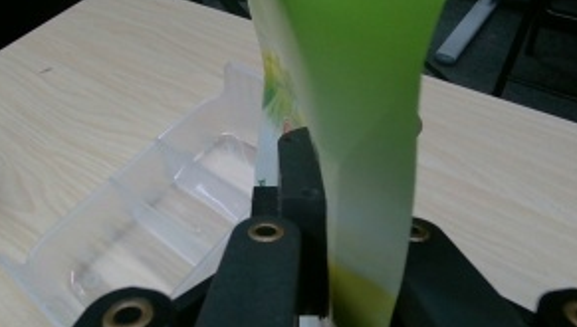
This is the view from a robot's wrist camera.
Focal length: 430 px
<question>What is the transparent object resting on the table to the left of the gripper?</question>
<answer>A clear plastic tray</answer>
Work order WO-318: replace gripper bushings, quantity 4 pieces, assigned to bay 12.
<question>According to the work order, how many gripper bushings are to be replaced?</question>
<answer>The work order specifies 4 pieces.</answer>
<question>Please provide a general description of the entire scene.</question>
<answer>A gripper holds a flexible, upright package in the foreground. Behind it, an empty, see-through container rests on a table with a pale wood-grain surface. A dark floor is partly visible beyond the table.</answer>
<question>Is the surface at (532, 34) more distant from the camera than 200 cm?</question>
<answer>no</answer>
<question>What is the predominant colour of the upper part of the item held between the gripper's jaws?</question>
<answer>Bright green</answer>
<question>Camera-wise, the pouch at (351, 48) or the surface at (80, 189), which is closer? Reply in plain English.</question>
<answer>Of the two, the pouch at (351, 48) and the surface at (80, 189), the one nearest the camera is the pouch at (351, 48).</answer>
